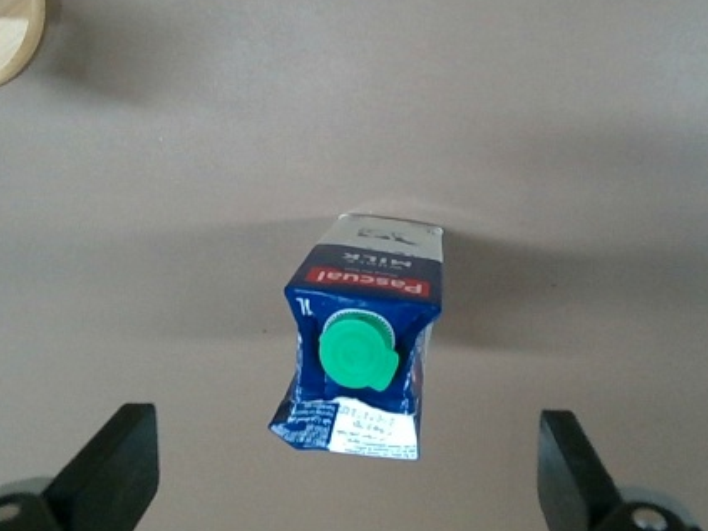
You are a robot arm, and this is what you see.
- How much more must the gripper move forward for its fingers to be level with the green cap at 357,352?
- about 11.3 cm
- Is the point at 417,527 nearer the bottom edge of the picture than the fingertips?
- yes
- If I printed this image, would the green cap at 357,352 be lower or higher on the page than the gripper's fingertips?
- higher
